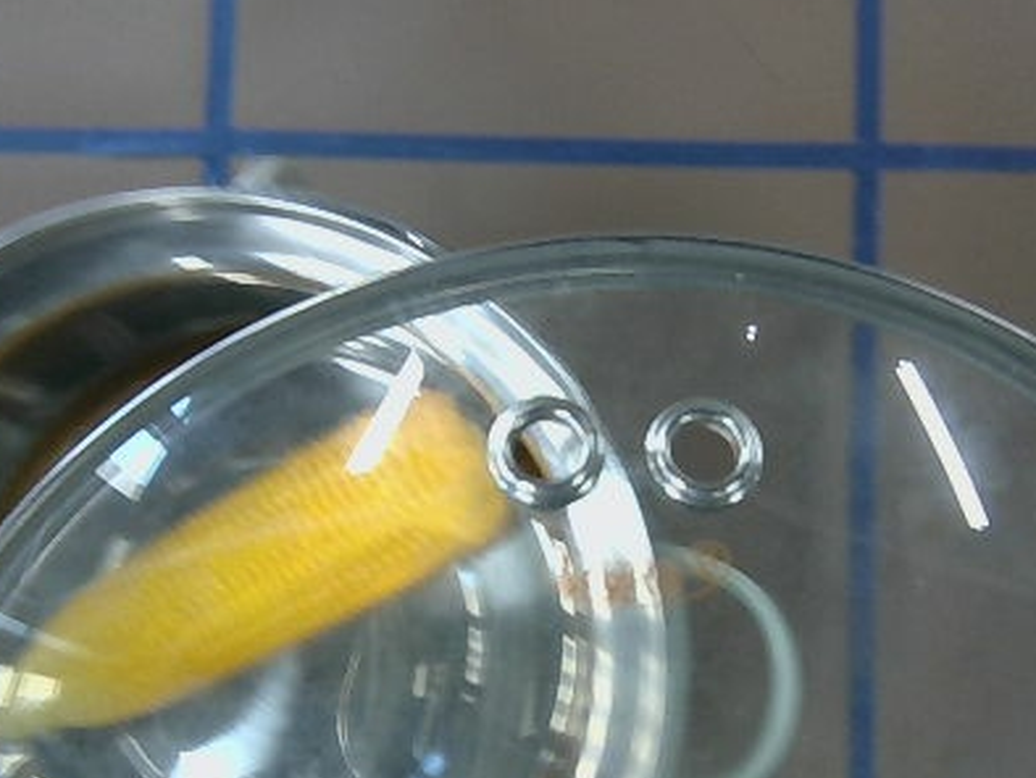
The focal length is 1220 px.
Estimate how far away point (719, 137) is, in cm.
45.6
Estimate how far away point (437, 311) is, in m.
0.19
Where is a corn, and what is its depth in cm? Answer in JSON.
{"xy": [314, 542], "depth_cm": 21.5}
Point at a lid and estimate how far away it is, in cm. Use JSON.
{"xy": [979, 724], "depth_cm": 44.1}
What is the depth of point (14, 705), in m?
0.20
